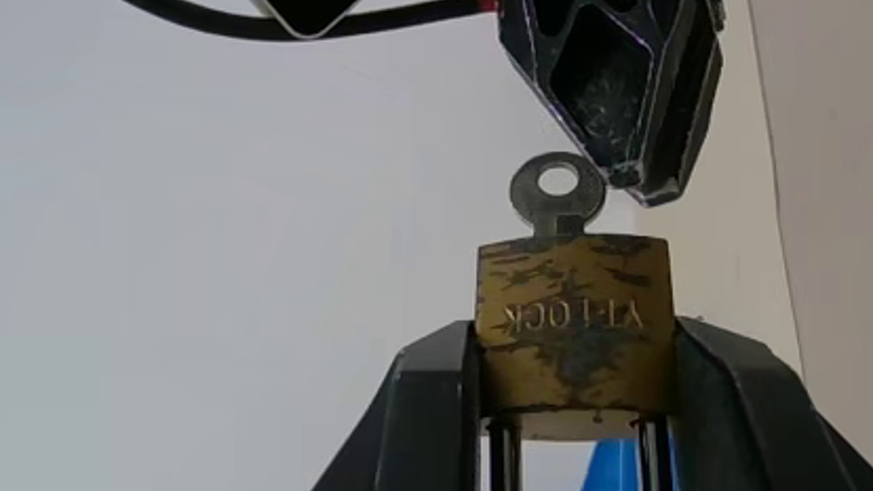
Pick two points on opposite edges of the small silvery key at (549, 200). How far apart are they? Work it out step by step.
Real size ≈ 1.1 cm
Endpoints: (525, 220), (589, 169)
Size in pixels = √((589 − 525)² + (220 − 169)²) = 82 px
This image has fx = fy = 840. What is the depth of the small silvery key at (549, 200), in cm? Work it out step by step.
Distance = focal length × real size ÷ size in pixels = 840 × 1.1 ÷ 82 = 11.3 cm
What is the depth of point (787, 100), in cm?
46.5
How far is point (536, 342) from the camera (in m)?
0.10
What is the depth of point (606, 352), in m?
0.09
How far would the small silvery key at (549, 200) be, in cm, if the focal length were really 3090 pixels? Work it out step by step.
Distance = focal length × real size ÷ size in pixels = 3090 × 1.1 ÷ 82 = 41.5 cm
